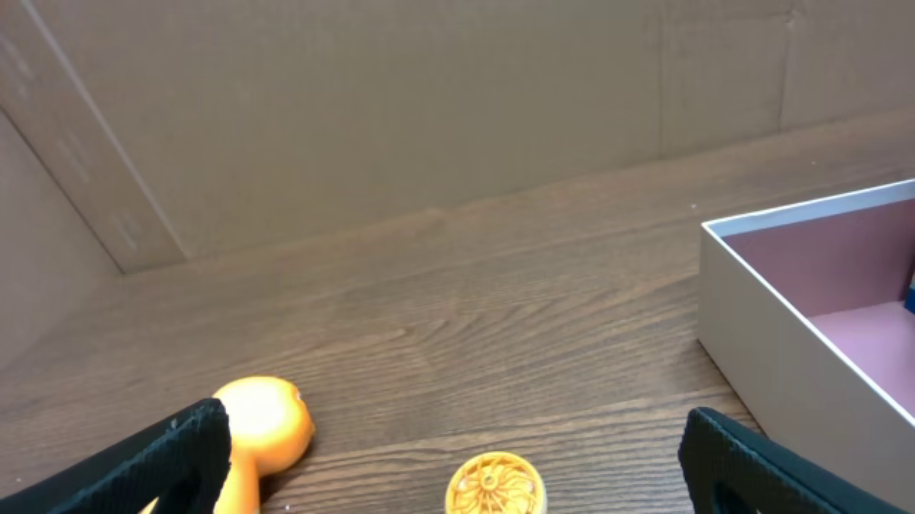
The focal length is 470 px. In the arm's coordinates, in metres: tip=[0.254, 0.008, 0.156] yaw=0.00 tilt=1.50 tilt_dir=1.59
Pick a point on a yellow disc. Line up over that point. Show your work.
Yellow disc: at (496, 483)
Where the gripper would land: below the image
Offset right in the image ≈ -0.012 m
Offset up in the image ≈ 0.081 m
Image right, in the arm's axes = (cos(yaw), sin(yaw)) = (cos(0.00), sin(0.00)) = (1.000, 0.000)
Image up, in the arm's axes = (-sin(yaw), cos(yaw)) = (0.000, 1.000)
Move = offset right * image right + offset up * image up = -0.012 * (1.000, 0.000) + 0.081 * (0.000, 1.000) = (-0.012, 0.081) m
Goal = tip + move = (0.254, 0.008) + (-0.012, 0.081) = (0.242, 0.089) m
Distance to move = sqrt((-0.012)^2 + 0.081^2) = 0.082 m
Lined up before moving (within 0.02 m)? 0.082 >= 0.02, so no
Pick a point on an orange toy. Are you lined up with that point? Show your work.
Orange toy: at (272, 426)
Where the gripper would land: below the image
Offset right in the image ≈ -0.143 m
Offset up in the image ≈ 0.124 m
Image right, in the arm's axes = (cos(yaw), sin(yaw)) = (cos(0.00), sin(0.00)) = (1.000, 0.000)
Image up, in the arm's axes = (-sin(yaw), cos(yaw)) = (0.000, 1.000)
Move = offset right * image right + offset up * image up = -0.143 * (1.000, 0.000) + 0.124 * (0.000, 1.000) = (-0.143, 0.124) m
Goal = tip + move = (0.254, 0.008) + (-0.143, 0.124) = (0.111, 0.132) m
Distance to move = sqrt((-0.143)^2 + 0.124^2) = 0.189 m
Lined up (within 0.02 m)? 0.189 >= 0.02, so no
